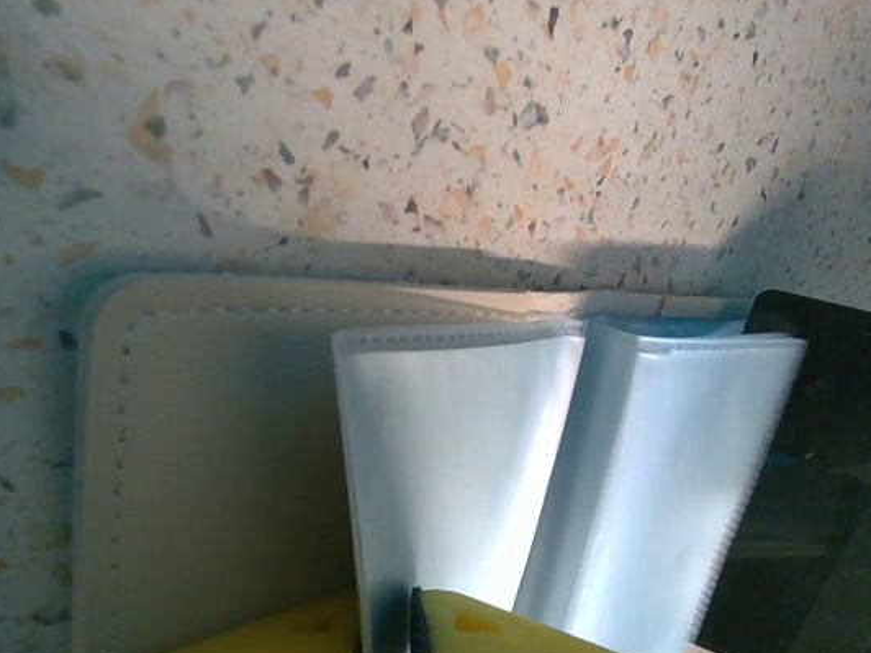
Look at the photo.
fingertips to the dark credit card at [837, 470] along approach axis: 4.2 centimetres
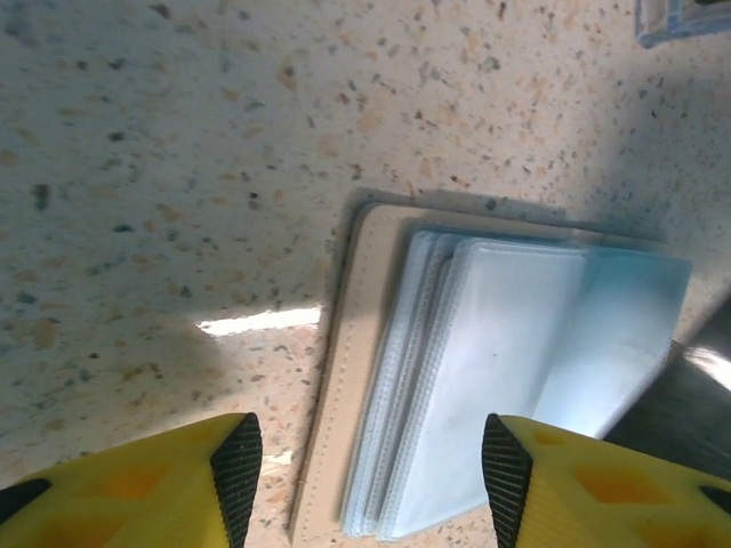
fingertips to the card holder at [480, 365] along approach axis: 3.4 centimetres
